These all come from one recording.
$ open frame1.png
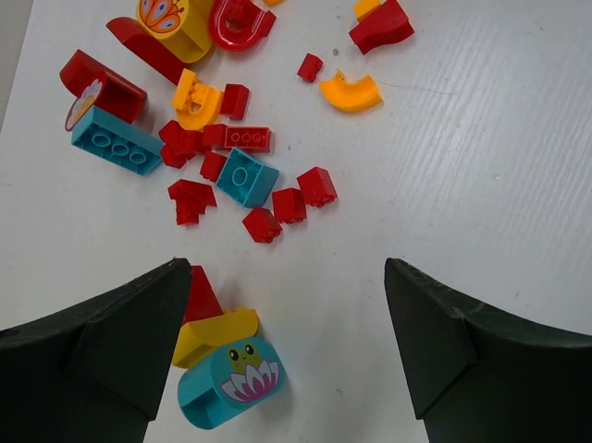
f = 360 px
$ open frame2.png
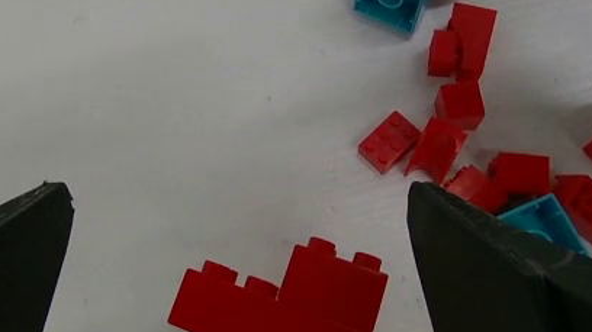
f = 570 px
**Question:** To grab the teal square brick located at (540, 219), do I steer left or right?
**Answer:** right

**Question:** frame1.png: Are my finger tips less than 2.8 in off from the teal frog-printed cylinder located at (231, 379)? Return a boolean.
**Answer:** false

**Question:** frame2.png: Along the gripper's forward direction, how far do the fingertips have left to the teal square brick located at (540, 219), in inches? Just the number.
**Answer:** 1.1

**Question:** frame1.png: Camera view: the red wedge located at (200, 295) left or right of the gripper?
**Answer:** left

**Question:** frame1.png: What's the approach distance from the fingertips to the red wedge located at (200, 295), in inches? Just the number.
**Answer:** 1.1

